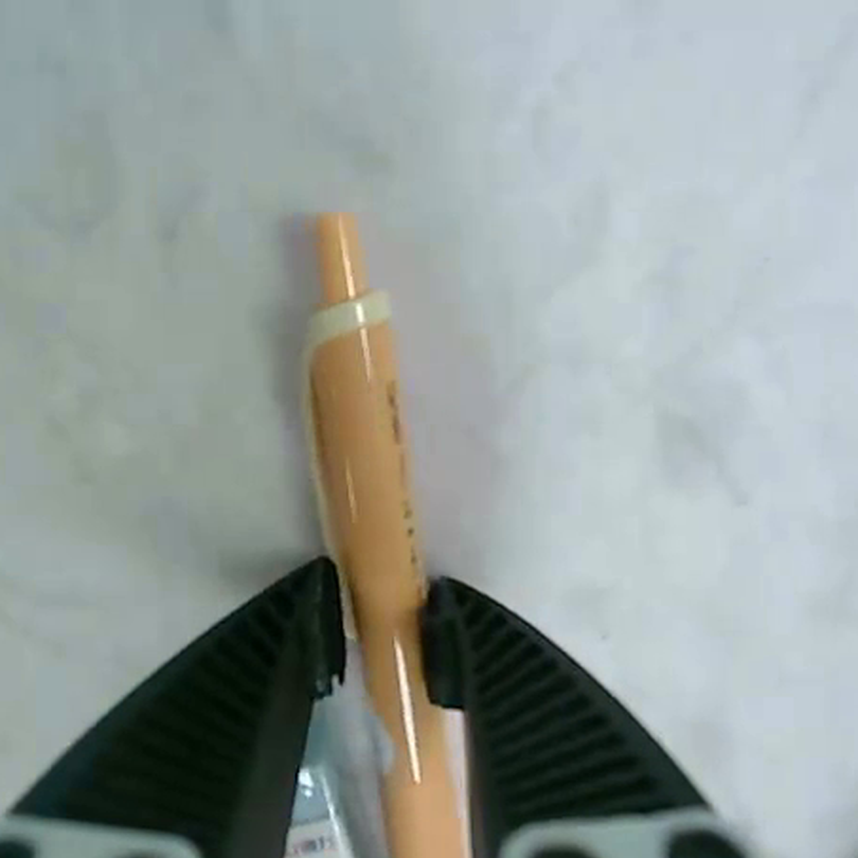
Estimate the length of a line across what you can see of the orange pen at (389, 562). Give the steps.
Real size: about 1.2 cm
Endpoints: (339, 570), (422, 557)
Size in the image = sqrt((422 - 339)^2 + (570 - 557)^2) = 84 px
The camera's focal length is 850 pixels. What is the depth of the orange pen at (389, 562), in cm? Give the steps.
Distance = focal length * real size / size in the image = 850 * 1.2 / 84 = 12.1 cm
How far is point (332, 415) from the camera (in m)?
0.110
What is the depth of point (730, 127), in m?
0.103
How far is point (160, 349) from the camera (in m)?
0.110
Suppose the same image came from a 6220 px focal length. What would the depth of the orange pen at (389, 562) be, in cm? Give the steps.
Distance = focal length * real size / size in the image = 6220 * 1.2 / 84 = 88.9 cm
